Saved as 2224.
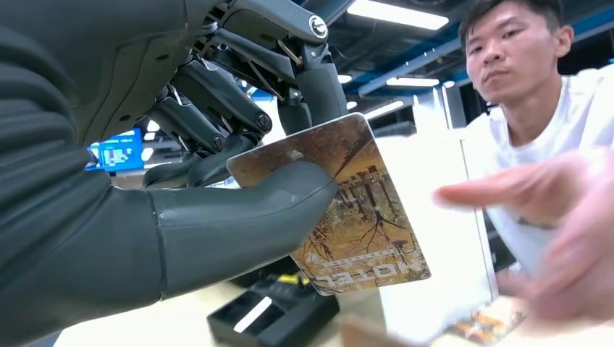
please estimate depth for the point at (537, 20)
roughly 449 millimeters
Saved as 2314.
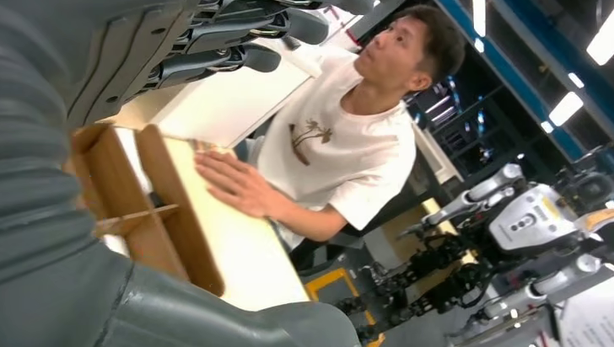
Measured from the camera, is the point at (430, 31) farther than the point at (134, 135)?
yes
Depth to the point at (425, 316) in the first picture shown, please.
roughly 286 millimeters
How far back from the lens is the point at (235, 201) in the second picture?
roughly 582 millimeters
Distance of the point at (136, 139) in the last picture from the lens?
roughly 338 millimeters
